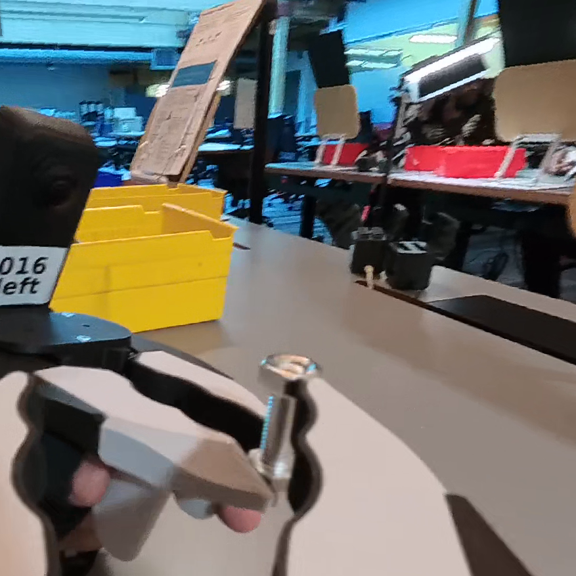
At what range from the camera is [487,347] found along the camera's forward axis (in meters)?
0.582

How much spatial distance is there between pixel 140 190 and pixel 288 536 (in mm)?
988

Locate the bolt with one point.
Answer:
(283, 412)

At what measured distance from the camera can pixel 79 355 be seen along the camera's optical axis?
0.669 ft

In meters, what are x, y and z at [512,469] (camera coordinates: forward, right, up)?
(0.364, 0.142, -0.121)

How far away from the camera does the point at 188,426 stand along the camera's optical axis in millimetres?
159

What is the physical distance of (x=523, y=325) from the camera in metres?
0.655

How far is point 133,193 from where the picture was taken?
3.256 feet

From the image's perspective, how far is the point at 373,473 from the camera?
0.096 metres

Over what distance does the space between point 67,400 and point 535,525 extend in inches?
10.81

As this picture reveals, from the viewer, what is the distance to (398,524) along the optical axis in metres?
0.084

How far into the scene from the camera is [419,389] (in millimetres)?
476

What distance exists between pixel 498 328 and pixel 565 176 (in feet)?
6.279

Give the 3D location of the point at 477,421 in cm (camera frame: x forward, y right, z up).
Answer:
(42.8, 13.9, -10.5)

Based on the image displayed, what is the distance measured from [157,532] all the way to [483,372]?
354 mm
